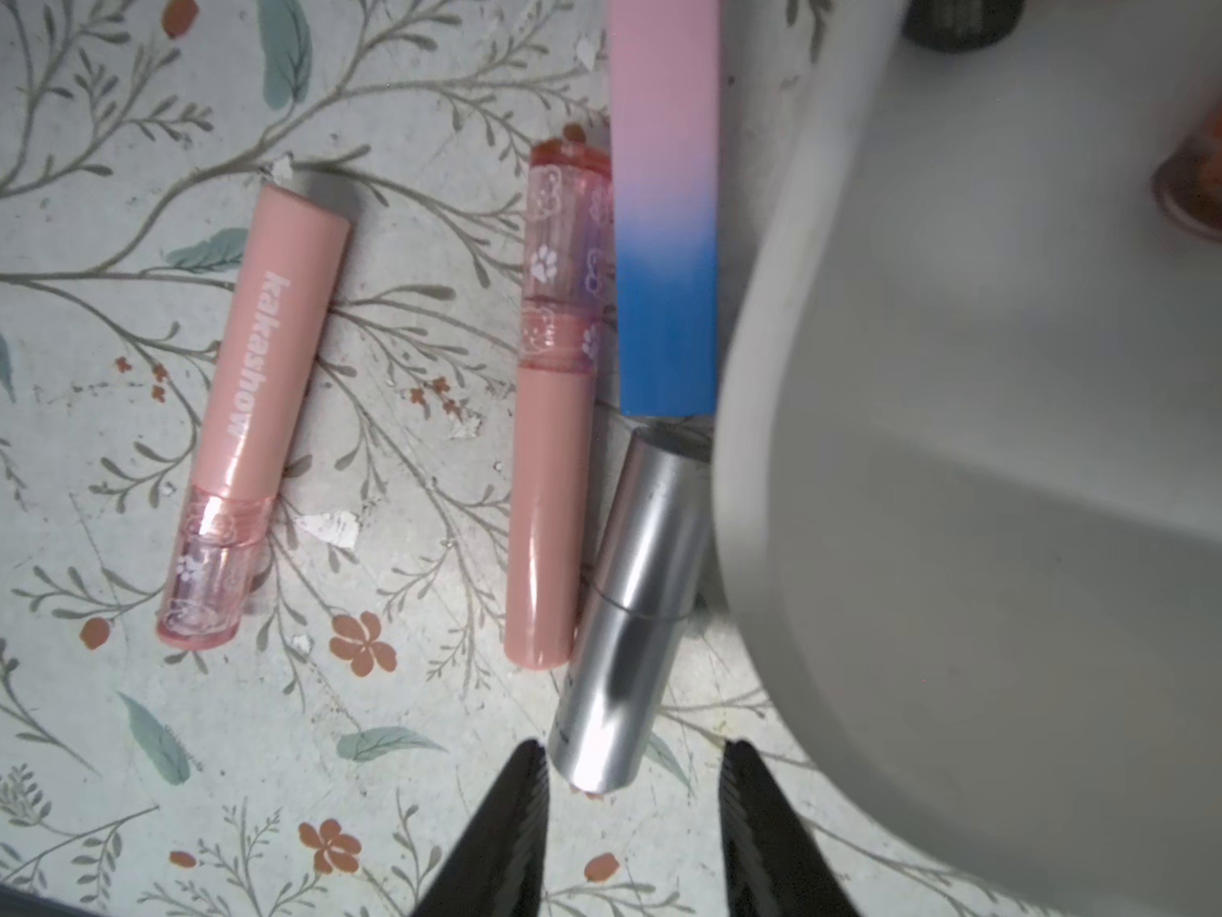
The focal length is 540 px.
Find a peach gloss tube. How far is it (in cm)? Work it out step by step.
Location: (295, 244)
Edge pixels: (189, 648), (306, 201)
Size in the image = √((306 − 189)² + (648 − 201)²) = 462 px
Actual size ≈ 10.8 cm
Depth = focal length × actual size / size in the image = 540 × 10.8 / 462 = 12.6 cm
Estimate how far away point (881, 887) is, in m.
0.150
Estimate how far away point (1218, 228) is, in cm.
10.2
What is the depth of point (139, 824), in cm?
16.5
